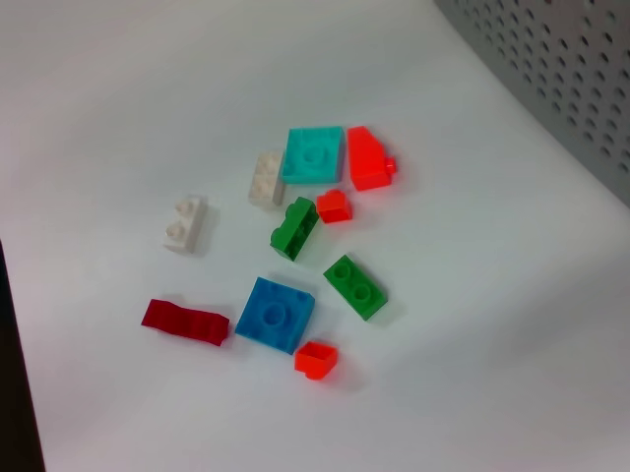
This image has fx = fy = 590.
is the blue block @ (277, 314) thinner than 1 centimeter across
=> no
What's the camera depth reading for the blue block @ (277, 314)? I need it in centimeters. Tell me briefly.
=> About 30.0 centimeters from the camera.
